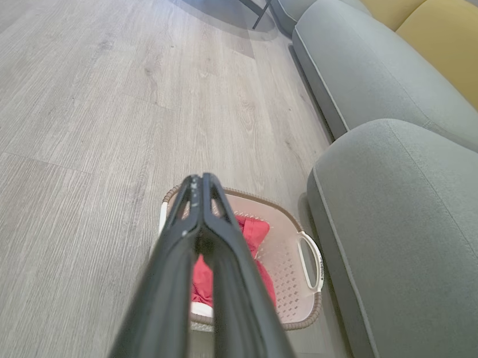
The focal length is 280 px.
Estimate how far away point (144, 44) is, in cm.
105.5
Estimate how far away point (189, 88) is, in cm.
99.2
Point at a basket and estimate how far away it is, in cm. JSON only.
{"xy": [279, 256], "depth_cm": 57.1}
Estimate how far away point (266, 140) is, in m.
0.974
